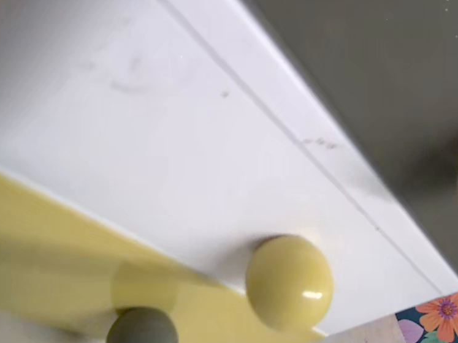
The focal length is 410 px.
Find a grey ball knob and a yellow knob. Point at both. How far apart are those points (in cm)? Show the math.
Grey ball knob: at (141, 337), depth ≈ 15.6 cm
Yellow knob: at (288, 274), depth ≈ 12.0 cm
Gap in the image plane ≈ 6.0 cm
Depth gap = 15.6 − 12.0 = 3.6 cm
Total distance = √(gap in the image plane² + depth gap²) = √(6.0² + 3.6²) = 7.0 cm
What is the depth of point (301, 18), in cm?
7.8
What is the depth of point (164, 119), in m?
0.092
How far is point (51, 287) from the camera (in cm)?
14.4
